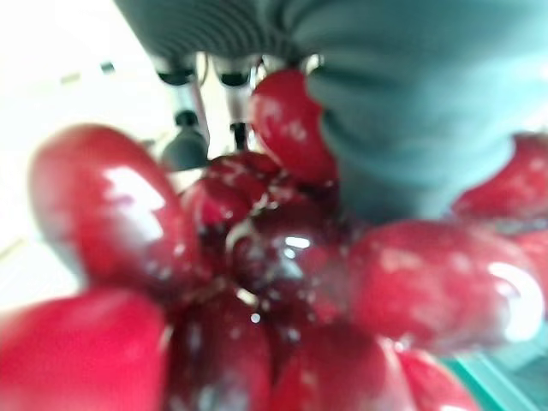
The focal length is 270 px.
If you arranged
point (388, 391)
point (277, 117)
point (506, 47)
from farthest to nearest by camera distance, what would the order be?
point (277, 117), point (388, 391), point (506, 47)

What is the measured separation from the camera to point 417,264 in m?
0.061

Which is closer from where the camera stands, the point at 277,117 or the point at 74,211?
the point at 74,211

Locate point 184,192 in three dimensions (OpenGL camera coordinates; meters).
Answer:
(-0.034, 0.010, -0.097)

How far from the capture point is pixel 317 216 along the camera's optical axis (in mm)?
81

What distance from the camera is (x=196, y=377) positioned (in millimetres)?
66

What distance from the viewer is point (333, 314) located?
77 mm

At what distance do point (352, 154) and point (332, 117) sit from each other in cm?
1.0

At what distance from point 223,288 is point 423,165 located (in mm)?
66

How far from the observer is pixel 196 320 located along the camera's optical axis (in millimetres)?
74

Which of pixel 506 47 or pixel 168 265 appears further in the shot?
pixel 168 265

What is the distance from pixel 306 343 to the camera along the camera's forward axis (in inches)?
2.85

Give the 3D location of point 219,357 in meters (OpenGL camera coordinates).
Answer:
(-0.015, -0.034, -0.067)

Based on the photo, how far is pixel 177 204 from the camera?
0.073m

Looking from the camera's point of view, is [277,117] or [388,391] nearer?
[388,391]

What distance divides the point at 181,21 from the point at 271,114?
1.43 inches

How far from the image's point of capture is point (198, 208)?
0.098m

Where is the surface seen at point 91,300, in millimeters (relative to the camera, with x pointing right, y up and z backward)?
(-44, -19, -63)

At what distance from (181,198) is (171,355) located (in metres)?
0.044

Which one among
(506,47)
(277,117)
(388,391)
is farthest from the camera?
(277,117)

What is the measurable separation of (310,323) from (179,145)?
0.328 ft

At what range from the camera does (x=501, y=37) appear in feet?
0.137

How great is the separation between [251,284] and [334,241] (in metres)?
0.028
